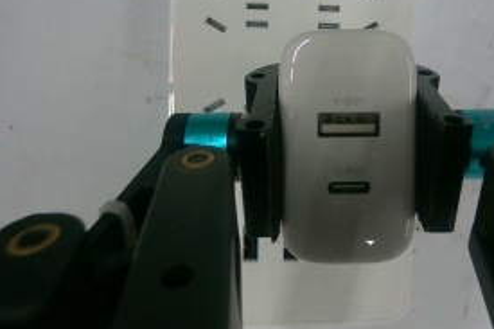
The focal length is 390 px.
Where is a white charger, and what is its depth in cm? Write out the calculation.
Position in the image: (347, 69)
Edges: (347, 31), (347, 261)
Apparent size = 261 - 31 = 230 px
Physical size: about 5.7 cm
Depth = focal length * physical size / apparent size = 390 * 5.7 / 230 = 9.7 cm
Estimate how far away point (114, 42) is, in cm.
16.2
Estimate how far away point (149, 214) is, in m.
0.06
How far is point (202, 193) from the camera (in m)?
0.07
